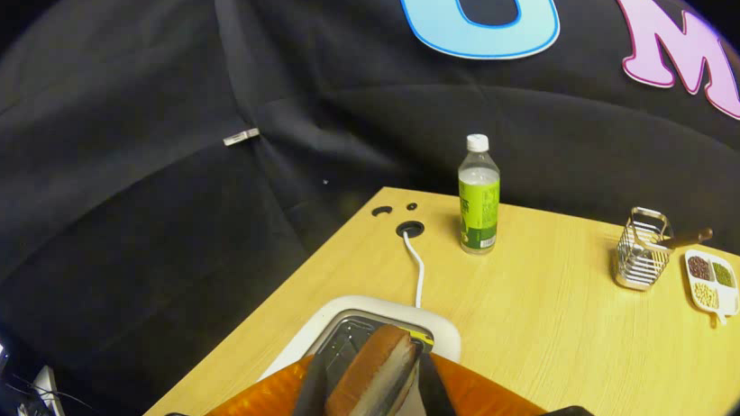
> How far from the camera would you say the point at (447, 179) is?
667 mm
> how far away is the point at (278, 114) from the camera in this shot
731 mm
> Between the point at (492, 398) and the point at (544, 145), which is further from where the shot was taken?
The point at (544, 145)
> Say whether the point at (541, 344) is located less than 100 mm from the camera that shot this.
No
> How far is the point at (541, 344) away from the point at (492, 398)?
291 mm
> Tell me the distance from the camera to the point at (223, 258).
718 mm
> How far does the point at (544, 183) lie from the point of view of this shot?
535 mm
